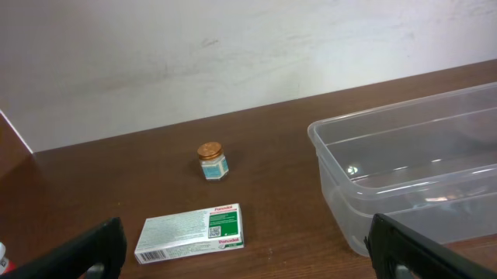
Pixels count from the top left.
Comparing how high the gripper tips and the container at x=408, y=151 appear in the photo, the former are lower.
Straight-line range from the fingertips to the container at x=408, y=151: 30.5 cm.
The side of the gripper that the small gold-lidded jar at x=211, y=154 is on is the left.
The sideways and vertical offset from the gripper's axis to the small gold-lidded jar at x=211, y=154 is 5.8 cm left and 11.8 cm down.
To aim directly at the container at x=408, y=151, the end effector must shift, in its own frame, down.
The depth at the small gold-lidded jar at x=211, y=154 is 38.8 cm.
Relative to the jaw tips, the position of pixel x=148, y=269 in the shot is lower.
